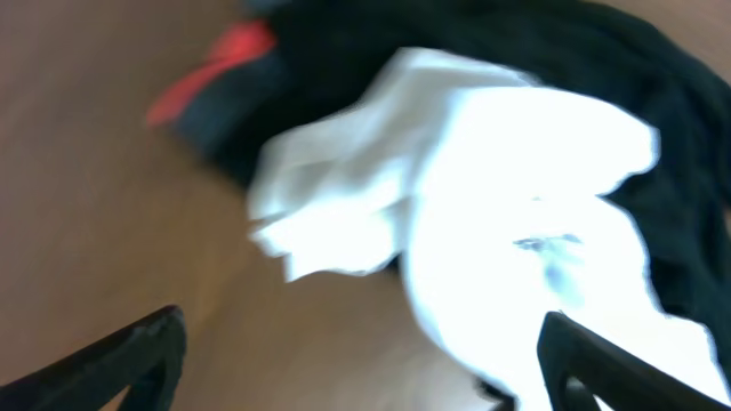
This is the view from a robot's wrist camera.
How much distance lies between the surface at (280, 109) and the surface at (639, 39), point to point?
A) 11.2 inches B) 7.0 inches C) 4.3 inches D) 17.9 inches
-> A
Quick check: how far is the surface at (152, 276) from the surface at (201, 297)?
A) 3.2 inches B) 0.9 inches C) 1.7 inches
-> C
Any idea how far the surface at (232, 266) is from the surface at (256, 283)?
A) 0.9 inches B) 0.3 inches C) 0.5 inches
-> A
camera to the surface at (232, 266) distance pls
A) 24.4 inches B) 11.2 inches
-> B
What's the range from the camera to the surface at (256, 283)?
A) 11.1 inches B) 2.7 inches C) 5.4 inches D) 22.6 inches
-> A
How far back from the lens is the surface at (639, 39)?
A) 5.4 inches B) 11.3 inches
-> B
please estimate depth for the surface at (280, 109)
A) 15.5 inches B) 10.6 inches C) 22.7 inches
-> B
